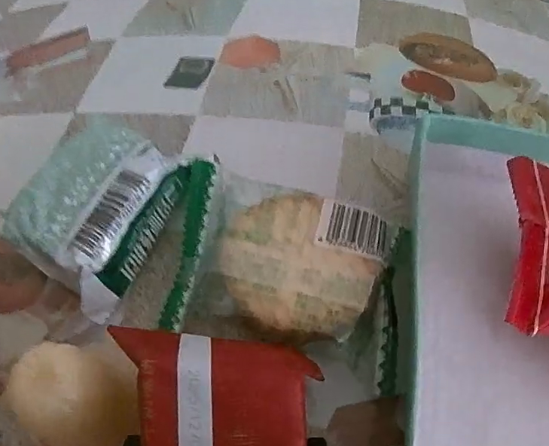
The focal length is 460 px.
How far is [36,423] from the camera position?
0.11m

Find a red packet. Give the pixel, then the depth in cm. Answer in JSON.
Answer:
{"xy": [220, 398], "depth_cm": 9.9}

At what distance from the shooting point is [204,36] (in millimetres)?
245

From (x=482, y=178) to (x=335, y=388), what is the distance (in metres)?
0.10

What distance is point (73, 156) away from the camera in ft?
0.54

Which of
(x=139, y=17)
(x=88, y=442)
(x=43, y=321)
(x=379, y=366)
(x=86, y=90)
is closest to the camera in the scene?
(x=88, y=442)

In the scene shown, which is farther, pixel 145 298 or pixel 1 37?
pixel 1 37

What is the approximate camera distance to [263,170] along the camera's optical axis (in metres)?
0.19

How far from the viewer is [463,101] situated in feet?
0.69

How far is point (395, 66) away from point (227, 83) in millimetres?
85

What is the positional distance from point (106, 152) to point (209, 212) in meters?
0.04

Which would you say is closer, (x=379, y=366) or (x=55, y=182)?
(x=379, y=366)

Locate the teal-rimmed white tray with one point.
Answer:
(421, 262)

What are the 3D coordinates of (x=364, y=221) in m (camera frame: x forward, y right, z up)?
(0.150, 0.029, 0.001)

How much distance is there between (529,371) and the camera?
0.14 m

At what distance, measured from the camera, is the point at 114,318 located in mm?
157

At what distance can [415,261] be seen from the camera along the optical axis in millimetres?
130

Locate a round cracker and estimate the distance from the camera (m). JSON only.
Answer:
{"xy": [303, 270], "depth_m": 0.140}

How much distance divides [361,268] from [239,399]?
60 mm

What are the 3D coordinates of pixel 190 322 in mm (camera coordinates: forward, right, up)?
(145, -27, -32)
